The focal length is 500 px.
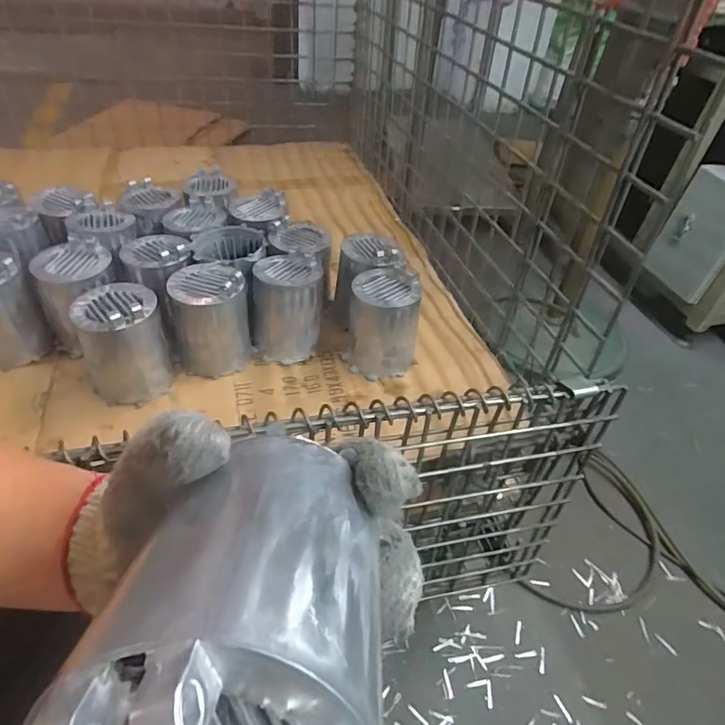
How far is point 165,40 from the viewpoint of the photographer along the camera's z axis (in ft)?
3.616

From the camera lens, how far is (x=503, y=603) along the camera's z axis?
819mm

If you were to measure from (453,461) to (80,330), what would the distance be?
421mm

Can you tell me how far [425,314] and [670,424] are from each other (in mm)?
738

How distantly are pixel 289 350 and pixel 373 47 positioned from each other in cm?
72.3

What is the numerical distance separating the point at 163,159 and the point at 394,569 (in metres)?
1.158

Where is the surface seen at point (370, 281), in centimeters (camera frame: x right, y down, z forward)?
(1.0, -10.1, 62.3)

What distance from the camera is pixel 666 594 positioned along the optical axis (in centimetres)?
82.8

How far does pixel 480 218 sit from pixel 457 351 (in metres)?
0.188

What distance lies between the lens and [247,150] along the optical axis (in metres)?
1.209

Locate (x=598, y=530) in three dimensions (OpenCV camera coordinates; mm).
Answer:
(429, 306, 906)

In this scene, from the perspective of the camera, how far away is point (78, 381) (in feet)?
1.991

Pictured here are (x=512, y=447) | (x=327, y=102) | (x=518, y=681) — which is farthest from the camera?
(x=327, y=102)

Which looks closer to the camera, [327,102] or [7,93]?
[327,102]

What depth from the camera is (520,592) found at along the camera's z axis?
83.6 cm

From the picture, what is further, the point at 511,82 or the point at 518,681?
the point at 518,681

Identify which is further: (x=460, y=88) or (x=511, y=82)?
(x=460, y=88)

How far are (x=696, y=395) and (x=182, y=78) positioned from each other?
1.396 meters

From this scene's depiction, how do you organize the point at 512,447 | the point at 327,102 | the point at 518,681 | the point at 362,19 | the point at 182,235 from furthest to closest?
the point at 327,102 > the point at 362,19 > the point at 518,681 > the point at 182,235 > the point at 512,447

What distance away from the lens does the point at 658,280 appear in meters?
1.300

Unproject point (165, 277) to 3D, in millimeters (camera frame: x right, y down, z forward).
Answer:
(-238, -103, 602)

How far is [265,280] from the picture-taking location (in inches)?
23.79

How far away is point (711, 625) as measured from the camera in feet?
2.587
